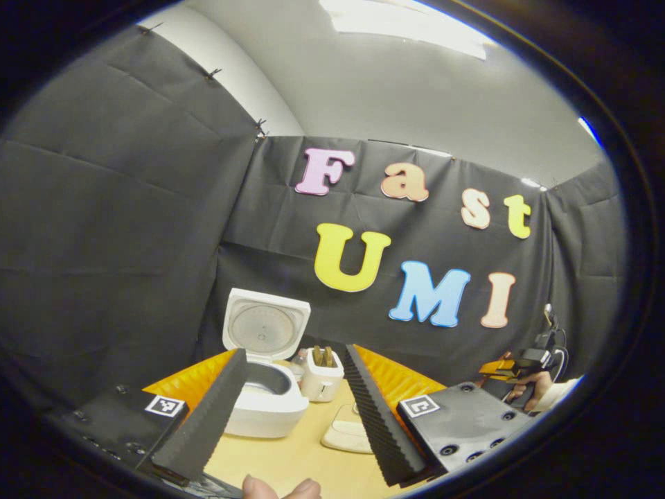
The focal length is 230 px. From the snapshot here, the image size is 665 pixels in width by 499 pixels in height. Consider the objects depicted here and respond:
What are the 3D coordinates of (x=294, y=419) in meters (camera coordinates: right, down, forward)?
(-0.069, 0.476, 0.388)

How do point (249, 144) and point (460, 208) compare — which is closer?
point (460, 208)

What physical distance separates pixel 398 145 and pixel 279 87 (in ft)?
6.952

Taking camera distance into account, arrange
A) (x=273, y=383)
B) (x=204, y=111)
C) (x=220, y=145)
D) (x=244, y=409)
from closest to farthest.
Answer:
(x=244, y=409), (x=273, y=383), (x=204, y=111), (x=220, y=145)

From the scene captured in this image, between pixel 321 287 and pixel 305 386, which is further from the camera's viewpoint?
pixel 321 287

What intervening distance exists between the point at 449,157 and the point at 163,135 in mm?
1517

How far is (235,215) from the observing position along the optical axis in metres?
1.207

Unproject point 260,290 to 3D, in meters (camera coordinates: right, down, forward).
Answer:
(-0.369, 0.241, 1.089)

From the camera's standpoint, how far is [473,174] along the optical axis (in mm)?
1058

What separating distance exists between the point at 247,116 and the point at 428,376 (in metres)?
2.095

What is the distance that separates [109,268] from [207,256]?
1.908 feet

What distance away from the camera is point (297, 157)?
128.5 cm

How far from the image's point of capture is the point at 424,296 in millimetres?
996

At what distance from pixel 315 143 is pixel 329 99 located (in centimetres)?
165.4

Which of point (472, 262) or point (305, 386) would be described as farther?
point (472, 262)

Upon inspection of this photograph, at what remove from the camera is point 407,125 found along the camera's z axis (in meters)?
2.359

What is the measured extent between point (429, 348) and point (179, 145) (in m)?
1.631

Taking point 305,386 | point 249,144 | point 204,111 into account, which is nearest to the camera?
point 305,386

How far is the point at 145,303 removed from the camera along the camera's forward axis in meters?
0.684

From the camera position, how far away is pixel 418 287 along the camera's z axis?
101.0 cm

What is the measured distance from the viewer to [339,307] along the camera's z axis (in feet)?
3.423

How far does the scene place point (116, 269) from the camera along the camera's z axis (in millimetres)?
534

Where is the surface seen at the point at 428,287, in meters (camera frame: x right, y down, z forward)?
(0.475, 0.206, 1.002)
